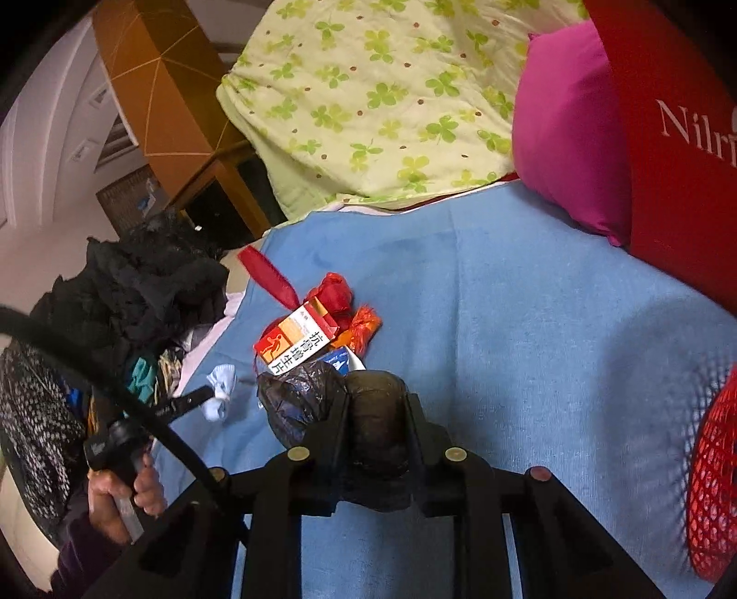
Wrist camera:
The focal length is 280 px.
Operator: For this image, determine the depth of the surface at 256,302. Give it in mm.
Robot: 605 mm.
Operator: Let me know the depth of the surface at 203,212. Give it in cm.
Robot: 94.9 cm.
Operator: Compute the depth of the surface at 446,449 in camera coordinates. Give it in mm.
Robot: 77 mm.
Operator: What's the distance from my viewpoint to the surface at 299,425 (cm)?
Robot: 14.1 cm.
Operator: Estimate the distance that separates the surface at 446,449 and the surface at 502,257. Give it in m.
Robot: 0.314 m.
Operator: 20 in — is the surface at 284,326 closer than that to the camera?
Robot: Yep.
